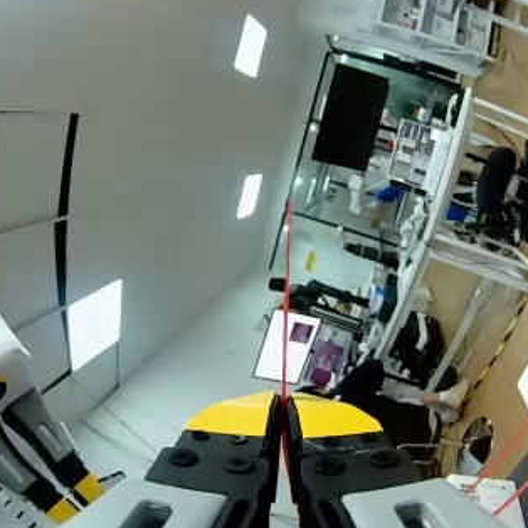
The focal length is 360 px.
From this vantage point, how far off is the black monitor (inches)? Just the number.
77.6
